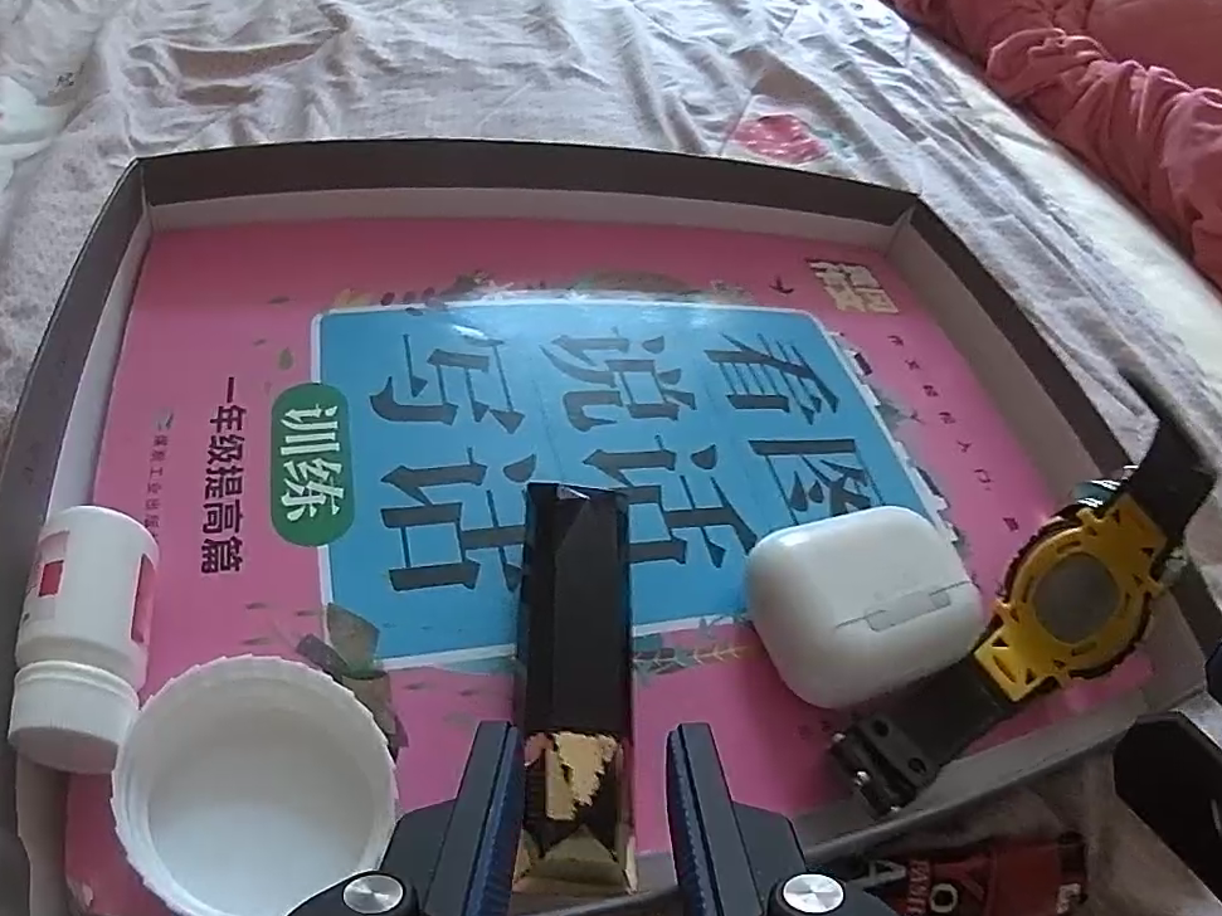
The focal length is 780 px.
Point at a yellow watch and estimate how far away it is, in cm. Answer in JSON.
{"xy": [1075, 602], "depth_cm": 17.3}
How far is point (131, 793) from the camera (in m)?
0.106
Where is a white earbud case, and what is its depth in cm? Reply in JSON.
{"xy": [855, 608], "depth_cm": 15.9}
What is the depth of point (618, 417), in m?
0.205
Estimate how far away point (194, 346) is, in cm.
18.8
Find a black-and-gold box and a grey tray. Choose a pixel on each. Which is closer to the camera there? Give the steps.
Black-and-gold box: at (574, 639), depth: about 14.0 cm
Grey tray: at (527, 167), depth: about 24.2 cm
Compare the depths: 14.0 < 24.2
Answer: black-and-gold box
